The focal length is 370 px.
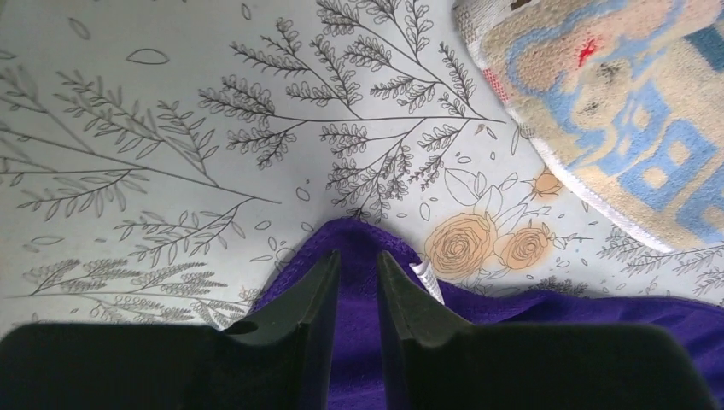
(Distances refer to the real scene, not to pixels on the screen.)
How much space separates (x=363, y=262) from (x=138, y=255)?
0.091m

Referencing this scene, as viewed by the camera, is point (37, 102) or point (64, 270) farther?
point (64, 270)

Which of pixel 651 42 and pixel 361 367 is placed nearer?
pixel 651 42

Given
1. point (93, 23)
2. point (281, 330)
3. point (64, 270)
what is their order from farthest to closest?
1. point (64, 270)
2. point (93, 23)
3. point (281, 330)

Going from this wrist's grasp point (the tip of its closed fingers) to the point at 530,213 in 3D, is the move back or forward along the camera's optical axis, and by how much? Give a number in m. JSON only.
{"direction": "forward", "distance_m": 0.036}

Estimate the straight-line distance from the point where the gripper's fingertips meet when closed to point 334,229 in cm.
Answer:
1.7

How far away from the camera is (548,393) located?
30 millimetres

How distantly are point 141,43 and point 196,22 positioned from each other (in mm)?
18

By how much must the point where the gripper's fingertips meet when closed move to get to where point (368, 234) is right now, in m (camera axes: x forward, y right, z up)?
(0.012, 0.005, 0.008)

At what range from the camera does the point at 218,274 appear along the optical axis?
0.154m

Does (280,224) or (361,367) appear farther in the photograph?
(361,367)

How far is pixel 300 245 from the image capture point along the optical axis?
0.520 ft

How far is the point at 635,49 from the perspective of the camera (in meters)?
0.128

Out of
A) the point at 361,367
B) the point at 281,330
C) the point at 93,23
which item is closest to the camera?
the point at 281,330

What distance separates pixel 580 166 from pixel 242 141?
0.150m

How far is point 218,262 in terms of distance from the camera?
152 millimetres

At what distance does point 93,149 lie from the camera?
0.397 ft

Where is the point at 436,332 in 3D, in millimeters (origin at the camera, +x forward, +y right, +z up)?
(69, 14, -24)

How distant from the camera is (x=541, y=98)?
13.4 centimetres

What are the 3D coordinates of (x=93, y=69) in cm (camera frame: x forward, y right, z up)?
(11.1, -8.3, 4.3)

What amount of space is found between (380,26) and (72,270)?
0.145 meters

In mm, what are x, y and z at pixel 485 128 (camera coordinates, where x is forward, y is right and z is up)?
(157, 52, 34)

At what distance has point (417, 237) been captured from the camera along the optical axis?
173 millimetres

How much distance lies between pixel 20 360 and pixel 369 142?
12.5 centimetres

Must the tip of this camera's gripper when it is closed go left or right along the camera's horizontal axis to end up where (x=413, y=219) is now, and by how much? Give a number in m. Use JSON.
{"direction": "right", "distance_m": 0.025}

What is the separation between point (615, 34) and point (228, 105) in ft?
0.431

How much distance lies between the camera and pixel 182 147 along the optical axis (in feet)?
0.420
